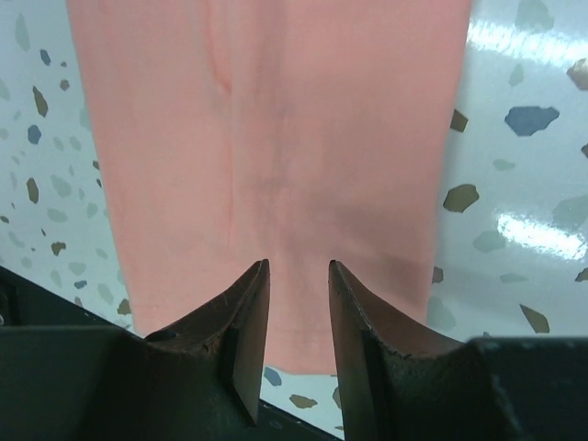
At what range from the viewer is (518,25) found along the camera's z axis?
0.139m

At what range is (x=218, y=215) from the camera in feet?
0.716

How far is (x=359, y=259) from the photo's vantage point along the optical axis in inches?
7.64

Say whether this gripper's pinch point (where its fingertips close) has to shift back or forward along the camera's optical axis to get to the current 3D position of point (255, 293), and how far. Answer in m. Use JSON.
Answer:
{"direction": "back", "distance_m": 0.043}

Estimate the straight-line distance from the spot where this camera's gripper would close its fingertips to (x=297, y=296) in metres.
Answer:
0.067

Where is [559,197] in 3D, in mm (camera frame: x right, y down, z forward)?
(110, -12, 152)

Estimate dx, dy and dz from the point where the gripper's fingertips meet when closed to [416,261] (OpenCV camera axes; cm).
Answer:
(6.0, 0.0, 3.3)

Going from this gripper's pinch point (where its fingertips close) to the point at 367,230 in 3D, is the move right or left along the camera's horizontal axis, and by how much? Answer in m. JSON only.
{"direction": "right", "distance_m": 0.035}

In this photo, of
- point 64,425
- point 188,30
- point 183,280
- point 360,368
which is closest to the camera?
point 64,425

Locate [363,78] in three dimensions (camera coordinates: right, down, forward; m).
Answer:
(0.028, -0.068, 0.165)

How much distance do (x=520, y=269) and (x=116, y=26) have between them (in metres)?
0.249

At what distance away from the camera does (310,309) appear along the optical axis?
21.0cm

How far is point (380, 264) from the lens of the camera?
0.624 feet

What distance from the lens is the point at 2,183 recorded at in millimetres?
284

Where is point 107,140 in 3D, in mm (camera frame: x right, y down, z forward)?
(-125, -55, 230)

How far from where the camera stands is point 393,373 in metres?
0.048

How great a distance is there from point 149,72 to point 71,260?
169mm

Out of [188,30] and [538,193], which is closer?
[538,193]

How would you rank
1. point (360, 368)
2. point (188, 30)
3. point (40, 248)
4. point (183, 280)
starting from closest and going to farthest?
point (360, 368)
point (188, 30)
point (183, 280)
point (40, 248)

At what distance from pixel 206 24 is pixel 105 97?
8.5 centimetres

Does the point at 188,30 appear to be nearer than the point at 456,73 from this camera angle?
No

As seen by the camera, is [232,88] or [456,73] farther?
[232,88]

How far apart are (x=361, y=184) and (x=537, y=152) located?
0.251 feet

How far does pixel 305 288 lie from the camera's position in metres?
0.209

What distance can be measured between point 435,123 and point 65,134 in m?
0.235

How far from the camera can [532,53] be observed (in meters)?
0.140

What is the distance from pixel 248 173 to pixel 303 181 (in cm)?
3.3
